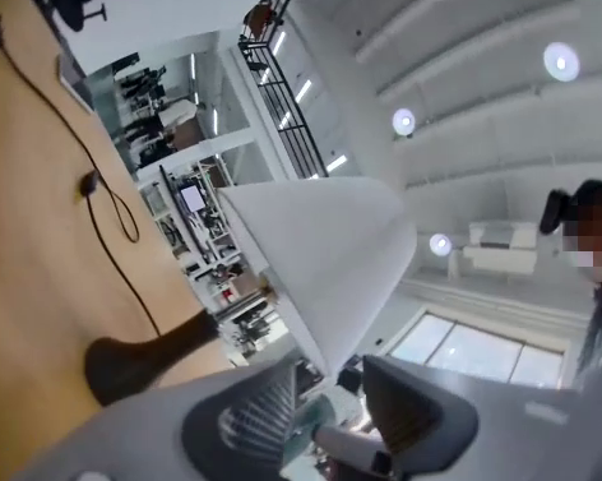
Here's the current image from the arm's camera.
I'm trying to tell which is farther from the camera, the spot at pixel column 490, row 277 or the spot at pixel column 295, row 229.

Farther: the spot at pixel column 490, row 277

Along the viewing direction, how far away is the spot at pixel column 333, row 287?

Roughly 0.12 m.

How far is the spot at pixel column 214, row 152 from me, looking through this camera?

Depth: 3.17 m.

